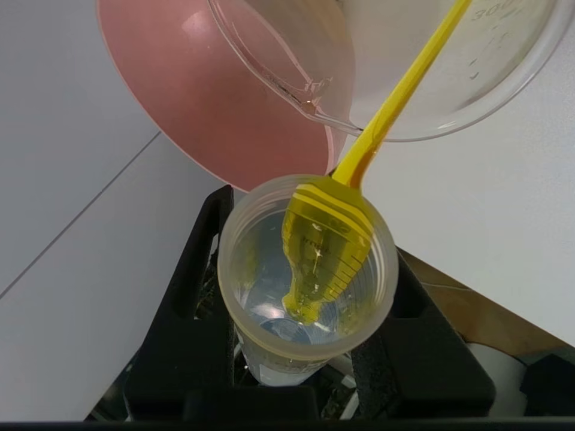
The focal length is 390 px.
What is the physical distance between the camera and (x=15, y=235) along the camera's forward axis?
0.294 metres

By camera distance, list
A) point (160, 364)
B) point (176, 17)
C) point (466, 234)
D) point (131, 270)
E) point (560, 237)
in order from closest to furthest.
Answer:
1. point (160, 364)
2. point (176, 17)
3. point (560, 237)
4. point (466, 234)
5. point (131, 270)

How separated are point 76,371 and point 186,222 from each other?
0.238 meters

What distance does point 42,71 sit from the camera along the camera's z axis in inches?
9.70

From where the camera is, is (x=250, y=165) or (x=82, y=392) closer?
(x=250, y=165)

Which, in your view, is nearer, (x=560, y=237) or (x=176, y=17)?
(x=176, y=17)

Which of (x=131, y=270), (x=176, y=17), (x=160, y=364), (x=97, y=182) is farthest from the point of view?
(x=131, y=270)

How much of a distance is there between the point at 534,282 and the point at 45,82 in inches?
14.91

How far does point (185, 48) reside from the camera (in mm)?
239

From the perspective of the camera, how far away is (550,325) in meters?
0.329

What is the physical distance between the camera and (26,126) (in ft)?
0.841

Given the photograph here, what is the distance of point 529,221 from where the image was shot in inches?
10.05

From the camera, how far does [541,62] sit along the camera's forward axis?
17.9cm

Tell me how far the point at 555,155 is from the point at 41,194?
0.351 metres

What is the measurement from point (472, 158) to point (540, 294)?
0.137 m

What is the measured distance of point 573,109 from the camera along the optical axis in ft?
0.617

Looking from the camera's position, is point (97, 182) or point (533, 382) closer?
point (97, 182)

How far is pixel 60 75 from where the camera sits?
26.1 cm

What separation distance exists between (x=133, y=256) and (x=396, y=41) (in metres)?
0.385

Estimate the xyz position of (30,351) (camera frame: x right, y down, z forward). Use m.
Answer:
(-0.265, 0.140, 0.373)

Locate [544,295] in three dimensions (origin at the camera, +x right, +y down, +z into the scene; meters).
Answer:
(0.189, 0.059, 0.304)

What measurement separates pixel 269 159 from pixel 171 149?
219 millimetres

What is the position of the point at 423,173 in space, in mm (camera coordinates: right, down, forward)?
(93, -29, 277)
